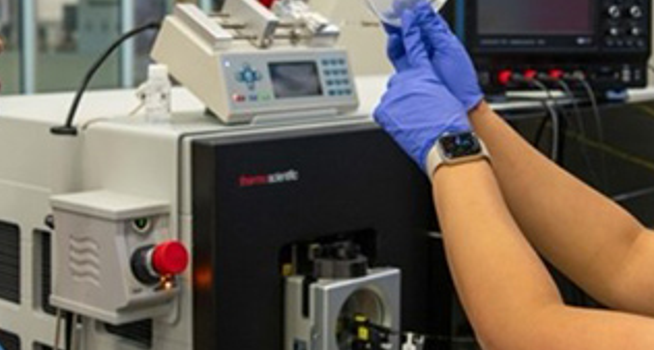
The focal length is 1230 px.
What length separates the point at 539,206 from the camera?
135 cm

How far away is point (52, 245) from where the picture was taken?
184cm

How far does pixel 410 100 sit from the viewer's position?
1.28m

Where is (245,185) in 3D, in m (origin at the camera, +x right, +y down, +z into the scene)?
(-0.11, 0.01, 1.71)

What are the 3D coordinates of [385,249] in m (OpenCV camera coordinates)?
(0.09, 0.12, 1.95)

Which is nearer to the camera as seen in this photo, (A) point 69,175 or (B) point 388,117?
(B) point 388,117

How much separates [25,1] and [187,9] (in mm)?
4080

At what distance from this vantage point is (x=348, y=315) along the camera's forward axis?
1850 millimetres

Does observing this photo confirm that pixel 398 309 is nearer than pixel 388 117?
No

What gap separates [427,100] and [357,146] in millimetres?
589

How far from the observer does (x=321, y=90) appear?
1924mm

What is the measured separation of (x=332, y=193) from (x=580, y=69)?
2.63 ft

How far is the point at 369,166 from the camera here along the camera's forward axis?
74.2 inches

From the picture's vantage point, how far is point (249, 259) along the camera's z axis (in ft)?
5.72

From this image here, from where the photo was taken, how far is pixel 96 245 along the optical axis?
173 cm

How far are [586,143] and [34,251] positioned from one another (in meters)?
1.06

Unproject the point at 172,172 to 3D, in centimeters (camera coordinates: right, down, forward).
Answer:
(-21, 0, 173)

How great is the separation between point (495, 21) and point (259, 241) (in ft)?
2.54

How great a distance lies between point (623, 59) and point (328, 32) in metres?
0.76

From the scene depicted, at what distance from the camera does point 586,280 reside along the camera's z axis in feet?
4.34
